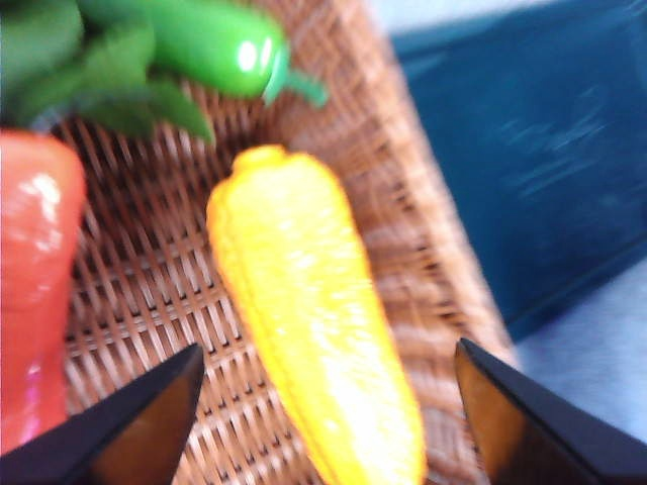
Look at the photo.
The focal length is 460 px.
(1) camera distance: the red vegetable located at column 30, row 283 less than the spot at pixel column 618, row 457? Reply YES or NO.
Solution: NO
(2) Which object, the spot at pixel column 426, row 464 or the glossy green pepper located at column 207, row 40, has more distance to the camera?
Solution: the spot at pixel column 426, row 464
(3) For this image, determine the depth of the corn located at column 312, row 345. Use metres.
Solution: 0.145 m
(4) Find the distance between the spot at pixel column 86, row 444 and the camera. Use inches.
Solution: 3.0 in
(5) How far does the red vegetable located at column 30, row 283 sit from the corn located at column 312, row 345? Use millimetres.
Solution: 82 mm
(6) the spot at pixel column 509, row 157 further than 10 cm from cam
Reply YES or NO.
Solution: YES
